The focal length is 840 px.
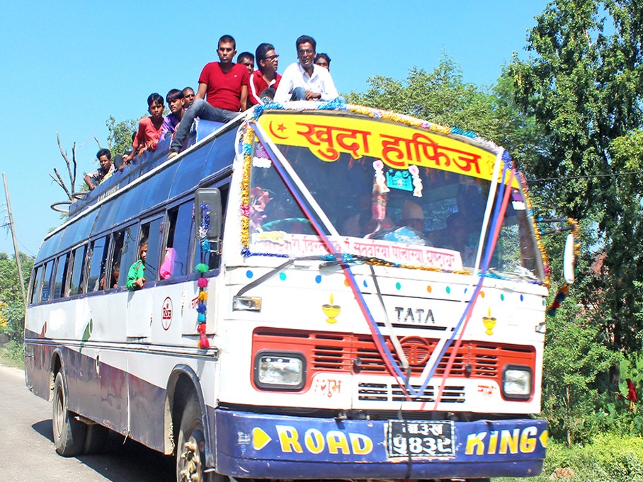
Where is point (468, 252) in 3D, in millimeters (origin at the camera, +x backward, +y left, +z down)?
(-5910, -1012, 81)

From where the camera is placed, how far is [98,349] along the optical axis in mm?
8824

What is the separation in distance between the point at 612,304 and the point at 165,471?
1337 centimetres

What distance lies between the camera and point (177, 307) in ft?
20.7

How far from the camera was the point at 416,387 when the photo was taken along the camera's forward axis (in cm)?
537

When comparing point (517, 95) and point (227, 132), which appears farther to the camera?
point (517, 95)

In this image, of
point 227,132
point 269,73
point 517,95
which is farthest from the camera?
point 517,95

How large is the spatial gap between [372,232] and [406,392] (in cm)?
107

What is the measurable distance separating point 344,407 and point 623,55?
55.8ft

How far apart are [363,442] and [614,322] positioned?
1553 cm

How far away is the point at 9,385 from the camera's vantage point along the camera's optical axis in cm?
2341

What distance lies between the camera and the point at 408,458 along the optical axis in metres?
5.20

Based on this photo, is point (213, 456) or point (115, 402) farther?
point (115, 402)

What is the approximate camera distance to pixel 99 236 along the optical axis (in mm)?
9360

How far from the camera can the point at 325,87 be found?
28.2 ft

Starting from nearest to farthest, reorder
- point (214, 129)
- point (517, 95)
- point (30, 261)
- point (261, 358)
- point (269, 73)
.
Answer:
point (261, 358) < point (214, 129) < point (269, 73) < point (517, 95) < point (30, 261)

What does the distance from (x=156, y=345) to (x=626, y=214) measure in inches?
580

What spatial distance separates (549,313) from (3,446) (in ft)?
25.8

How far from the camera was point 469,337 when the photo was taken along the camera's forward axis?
562 cm

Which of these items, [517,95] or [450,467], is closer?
[450,467]

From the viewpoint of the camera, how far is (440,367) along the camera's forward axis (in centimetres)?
548

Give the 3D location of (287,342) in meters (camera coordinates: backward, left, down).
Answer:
(-5.09, 0.21, 0.62)

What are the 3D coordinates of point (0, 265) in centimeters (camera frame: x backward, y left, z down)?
(-5293, 2093, 154)
